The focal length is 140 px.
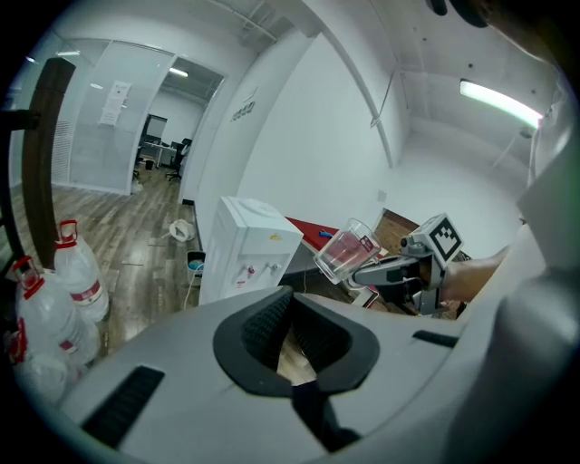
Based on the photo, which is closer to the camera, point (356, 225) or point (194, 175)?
point (356, 225)

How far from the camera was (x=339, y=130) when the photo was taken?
94.7 cm

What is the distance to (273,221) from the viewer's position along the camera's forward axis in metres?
0.499

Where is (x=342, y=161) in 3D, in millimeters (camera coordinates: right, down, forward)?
(482, -637, 1159)

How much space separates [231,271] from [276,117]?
0.817m

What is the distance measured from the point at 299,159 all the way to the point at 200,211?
1.423 meters

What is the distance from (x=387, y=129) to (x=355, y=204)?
1.103m

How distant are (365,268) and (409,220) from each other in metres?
2.742

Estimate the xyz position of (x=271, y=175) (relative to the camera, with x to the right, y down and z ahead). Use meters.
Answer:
(-0.119, -0.342, 0.820)

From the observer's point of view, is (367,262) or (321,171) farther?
(321,171)

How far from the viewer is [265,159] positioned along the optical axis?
0.747 metres

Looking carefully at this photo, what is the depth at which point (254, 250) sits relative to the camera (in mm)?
443

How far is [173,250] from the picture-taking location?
3.713ft

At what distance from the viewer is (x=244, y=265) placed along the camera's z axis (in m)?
0.487

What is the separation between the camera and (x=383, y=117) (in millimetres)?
1142

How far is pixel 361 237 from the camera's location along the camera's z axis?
0.205 metres

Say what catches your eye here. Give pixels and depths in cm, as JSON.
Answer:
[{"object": "dispenser", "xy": [244, 250], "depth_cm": 41.8}, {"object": "cup", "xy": [346, 250], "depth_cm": 21.9}]
